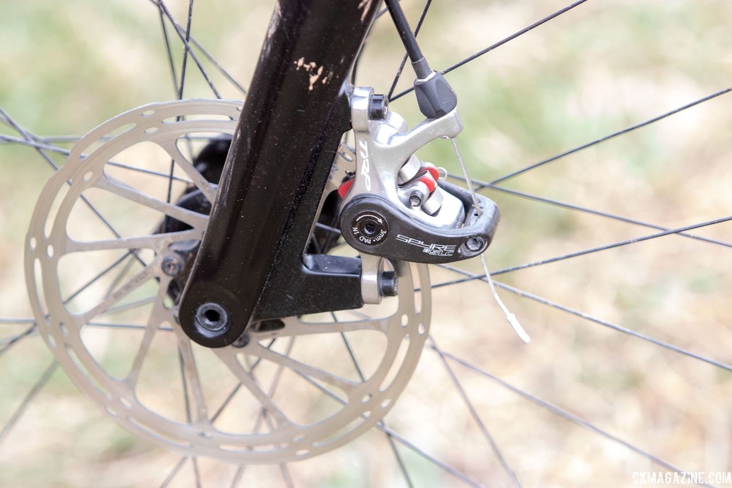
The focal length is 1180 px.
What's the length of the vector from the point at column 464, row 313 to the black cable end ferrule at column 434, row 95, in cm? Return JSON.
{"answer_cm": 33.9}

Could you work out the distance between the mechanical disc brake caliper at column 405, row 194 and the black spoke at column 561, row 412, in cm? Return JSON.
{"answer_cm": 19.9}

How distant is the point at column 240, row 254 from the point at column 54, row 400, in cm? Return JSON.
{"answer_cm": 28.9}

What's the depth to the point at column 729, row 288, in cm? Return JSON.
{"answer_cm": 71.1}

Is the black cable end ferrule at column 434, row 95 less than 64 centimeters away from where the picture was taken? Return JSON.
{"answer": true}

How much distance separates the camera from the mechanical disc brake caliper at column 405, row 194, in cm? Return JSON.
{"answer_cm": 41.3}

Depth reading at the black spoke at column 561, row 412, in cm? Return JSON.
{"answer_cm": 56.6}

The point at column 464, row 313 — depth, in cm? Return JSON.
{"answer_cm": 72.2}

